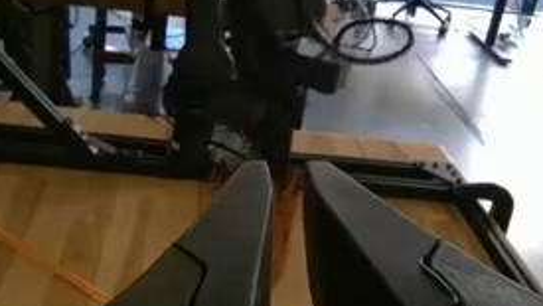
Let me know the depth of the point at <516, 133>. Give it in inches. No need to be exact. 127 inches
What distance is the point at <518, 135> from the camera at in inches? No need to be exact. 126 inches
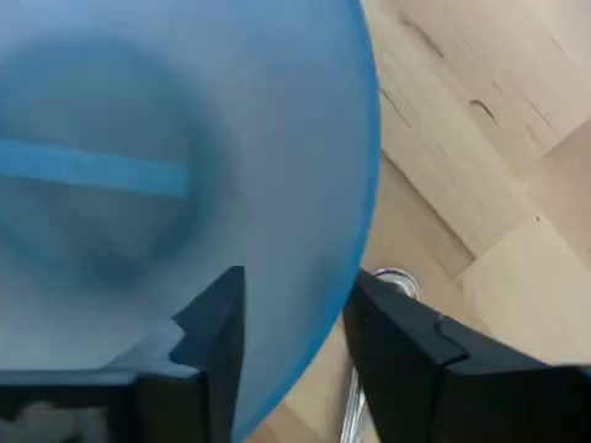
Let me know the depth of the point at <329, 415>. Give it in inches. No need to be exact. 6 inches
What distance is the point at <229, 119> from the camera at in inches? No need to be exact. 6 inches
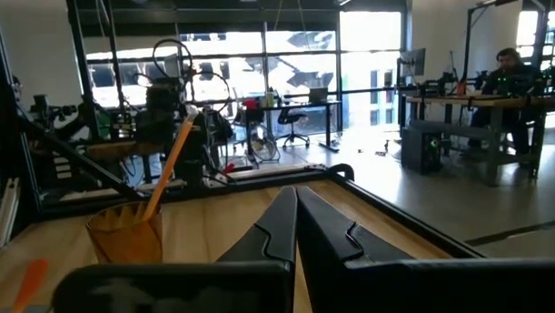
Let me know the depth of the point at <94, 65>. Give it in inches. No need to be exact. 137 inches
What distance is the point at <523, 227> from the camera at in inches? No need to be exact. 82 inches
